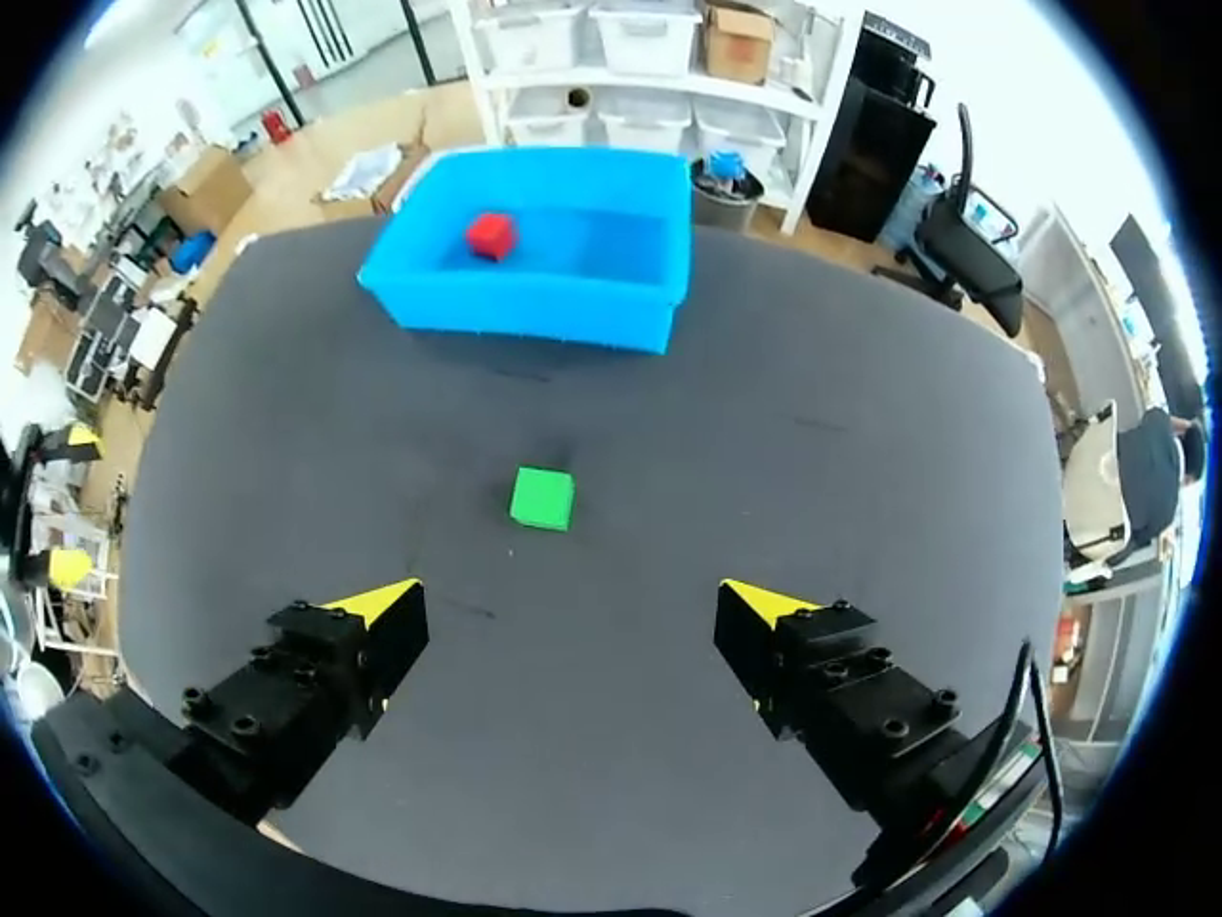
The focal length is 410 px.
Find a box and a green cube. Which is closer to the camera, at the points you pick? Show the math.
Box: pixel (526, 306), depth ≈ 25.1 cm
Green cube: pixel (541, 501), depth ≈ 21.7 cm
Compare the depths: 21.7 < 25.1
Closer: green cube
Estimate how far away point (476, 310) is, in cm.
26.2
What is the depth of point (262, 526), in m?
0.248
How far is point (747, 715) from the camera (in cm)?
19.4
